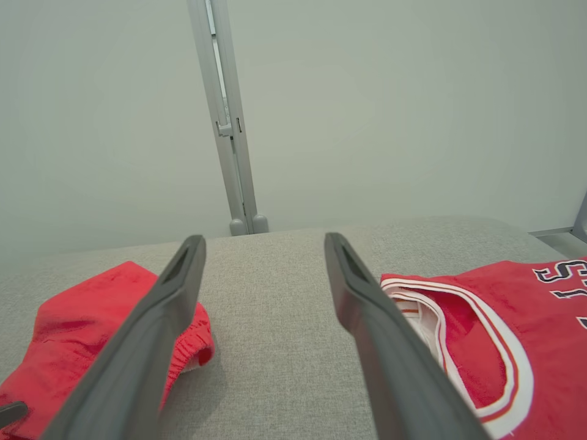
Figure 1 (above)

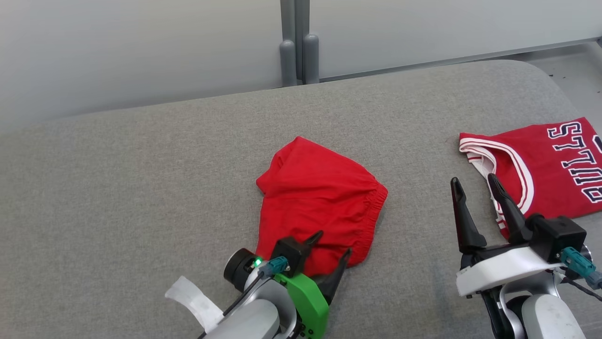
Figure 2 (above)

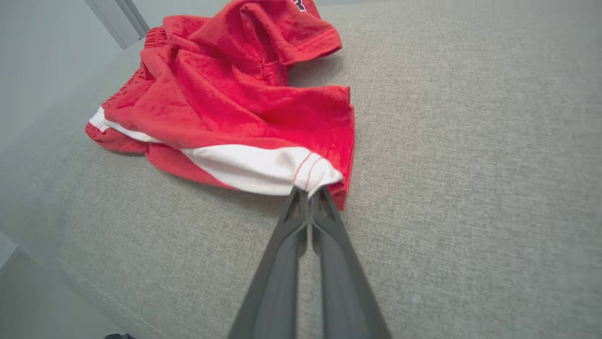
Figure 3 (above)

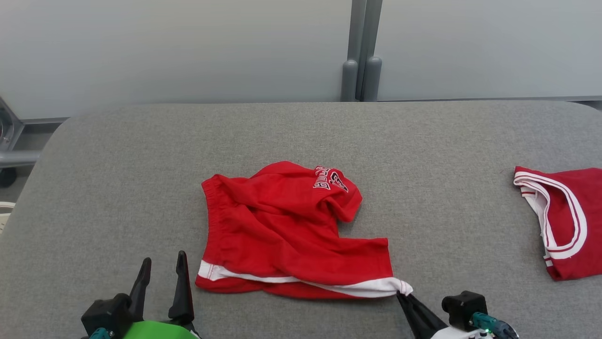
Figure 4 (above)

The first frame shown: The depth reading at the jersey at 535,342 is twenty-four centimetres.
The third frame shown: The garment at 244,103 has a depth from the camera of nineteen centimetres.
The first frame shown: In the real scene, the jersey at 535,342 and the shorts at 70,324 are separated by thirty-six centimetres, point to point.
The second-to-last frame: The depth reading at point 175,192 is nineteen centimetres.
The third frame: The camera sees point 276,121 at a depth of eighteen centimetres.
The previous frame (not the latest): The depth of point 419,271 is twelve centimetres.
